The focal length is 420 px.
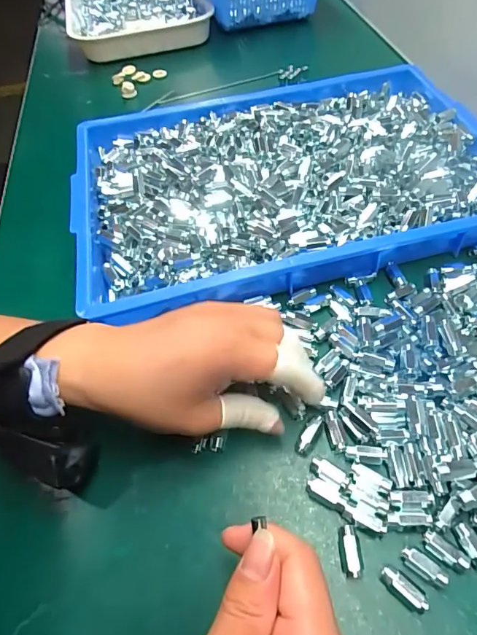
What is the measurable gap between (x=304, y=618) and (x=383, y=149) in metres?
0.409

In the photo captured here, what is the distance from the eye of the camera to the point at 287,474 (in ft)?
0.957

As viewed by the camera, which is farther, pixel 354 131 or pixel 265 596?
pixel 354 131

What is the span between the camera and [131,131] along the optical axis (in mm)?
502

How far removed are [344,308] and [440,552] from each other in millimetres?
185

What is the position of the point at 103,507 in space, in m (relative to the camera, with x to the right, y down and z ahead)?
(-0.088, 0.126, 0.294)

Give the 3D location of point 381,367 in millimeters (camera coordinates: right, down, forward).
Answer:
(109, 37, 312)

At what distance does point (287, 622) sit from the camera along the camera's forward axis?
18.4cm

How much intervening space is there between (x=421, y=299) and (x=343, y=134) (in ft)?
0.673

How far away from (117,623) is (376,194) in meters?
0.384

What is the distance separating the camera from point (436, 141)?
42.8cm

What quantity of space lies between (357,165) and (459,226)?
0.129 m

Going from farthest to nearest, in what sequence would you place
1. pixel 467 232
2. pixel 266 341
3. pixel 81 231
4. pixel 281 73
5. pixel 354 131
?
pixel 281 73 → pixel 354 131 → pixel 81 231 → pixel 467 232 → pixel 266 341

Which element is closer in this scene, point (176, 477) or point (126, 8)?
point (176, 477)

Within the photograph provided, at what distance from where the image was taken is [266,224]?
0.381m

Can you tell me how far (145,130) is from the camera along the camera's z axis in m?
0.492

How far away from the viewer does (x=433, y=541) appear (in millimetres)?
252

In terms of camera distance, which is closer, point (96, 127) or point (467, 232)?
point (467, 232)

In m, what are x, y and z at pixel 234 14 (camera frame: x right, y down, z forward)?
(-0.005, -0.505, 0.686)

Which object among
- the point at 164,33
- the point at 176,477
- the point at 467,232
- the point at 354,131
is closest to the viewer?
the point at 176,477

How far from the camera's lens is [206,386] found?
0.251 metres

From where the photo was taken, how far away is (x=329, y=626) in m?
0.181

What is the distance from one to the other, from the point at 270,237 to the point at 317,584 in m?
0.263
